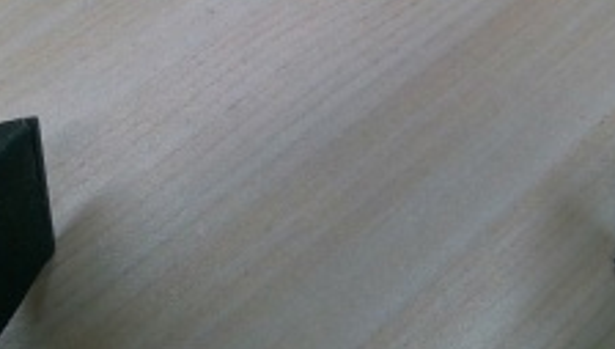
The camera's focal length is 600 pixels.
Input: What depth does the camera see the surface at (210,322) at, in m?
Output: 0.098 m or so.
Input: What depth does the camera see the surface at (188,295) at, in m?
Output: 0.099 m or so.
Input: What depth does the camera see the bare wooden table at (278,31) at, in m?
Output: 0.116 m or so.
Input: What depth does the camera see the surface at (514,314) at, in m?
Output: 0.100 m or so.
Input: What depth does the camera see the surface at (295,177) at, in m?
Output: 0.106 m or so.
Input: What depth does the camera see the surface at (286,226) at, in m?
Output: 0.103 m or so.
